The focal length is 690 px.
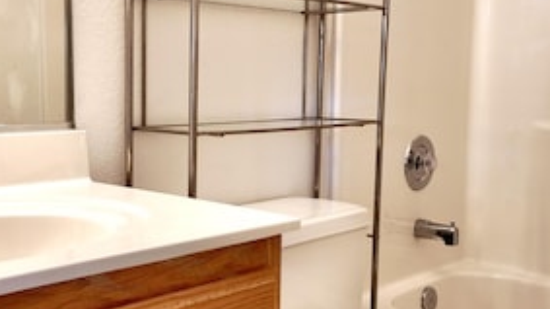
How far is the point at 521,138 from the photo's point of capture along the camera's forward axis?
2.20m

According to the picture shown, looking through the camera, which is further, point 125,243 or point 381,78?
point 381,78

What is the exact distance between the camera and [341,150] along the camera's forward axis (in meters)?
1.78

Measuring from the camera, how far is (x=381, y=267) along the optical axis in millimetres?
1909

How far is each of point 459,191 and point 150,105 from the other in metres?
1.22

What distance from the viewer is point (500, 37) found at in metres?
2.23

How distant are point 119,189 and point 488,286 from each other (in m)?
1.38

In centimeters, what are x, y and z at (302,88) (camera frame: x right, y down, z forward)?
(7, -17, 175)

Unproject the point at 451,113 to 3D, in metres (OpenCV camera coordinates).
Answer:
(0.55, -0.13, 2.20)

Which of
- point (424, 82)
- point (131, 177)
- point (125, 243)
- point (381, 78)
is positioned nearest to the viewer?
point (125, 243)

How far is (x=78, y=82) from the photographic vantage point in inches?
51.7

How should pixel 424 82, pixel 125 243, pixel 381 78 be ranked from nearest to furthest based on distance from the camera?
1. pixel 125 243
2. pixel 381 78
3. pixel 424 82

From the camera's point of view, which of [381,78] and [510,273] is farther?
[510,273]

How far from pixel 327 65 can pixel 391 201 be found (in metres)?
0.45

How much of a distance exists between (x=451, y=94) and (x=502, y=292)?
63 cm

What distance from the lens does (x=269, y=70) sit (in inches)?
64.8

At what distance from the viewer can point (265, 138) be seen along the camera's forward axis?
1.63 meters

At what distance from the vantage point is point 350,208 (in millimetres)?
1525

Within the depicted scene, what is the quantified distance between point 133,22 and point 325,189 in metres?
0.69

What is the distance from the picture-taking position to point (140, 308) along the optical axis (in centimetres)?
77

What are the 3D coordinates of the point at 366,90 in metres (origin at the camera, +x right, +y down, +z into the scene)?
(0.24, -0.17, 1.85)

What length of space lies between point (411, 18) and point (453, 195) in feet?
1.94

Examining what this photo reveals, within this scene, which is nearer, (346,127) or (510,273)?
(346,127)
